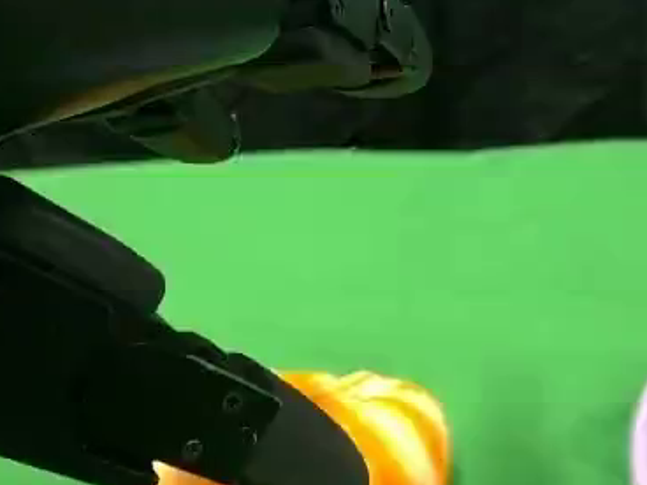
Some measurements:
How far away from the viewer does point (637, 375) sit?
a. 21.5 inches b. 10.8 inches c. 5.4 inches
b
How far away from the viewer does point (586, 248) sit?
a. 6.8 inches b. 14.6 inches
b
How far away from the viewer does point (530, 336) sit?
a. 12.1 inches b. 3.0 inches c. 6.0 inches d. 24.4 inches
a
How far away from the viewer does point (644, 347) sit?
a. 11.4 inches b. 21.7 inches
a
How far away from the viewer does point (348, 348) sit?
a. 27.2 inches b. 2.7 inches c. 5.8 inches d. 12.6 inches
d
